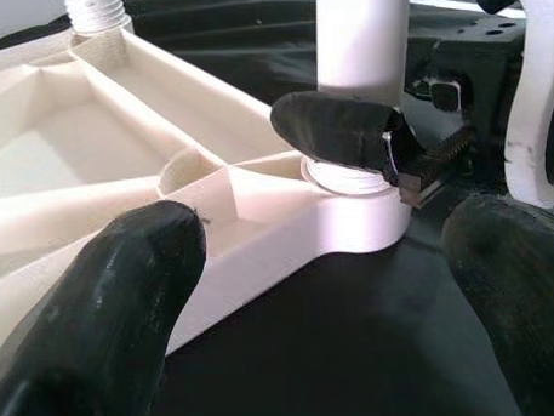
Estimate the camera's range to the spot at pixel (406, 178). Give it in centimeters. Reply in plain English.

The spot at pixel (406, 178) lies at roughly 16.6 centimeters from the camera.

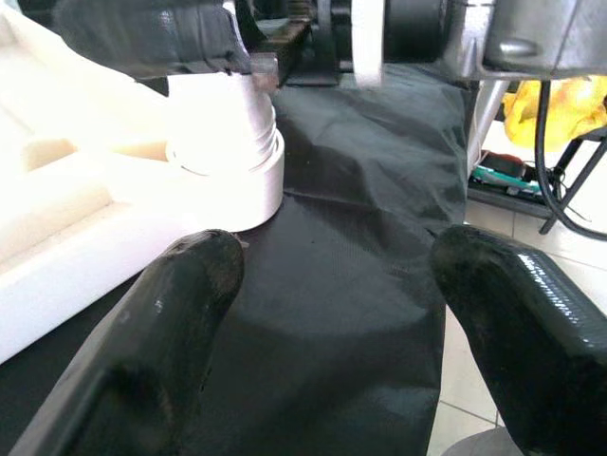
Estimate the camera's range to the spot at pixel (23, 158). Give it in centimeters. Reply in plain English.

The spot at pixel (23, 158) lies at roughly 17.8 centimeters from the camera.

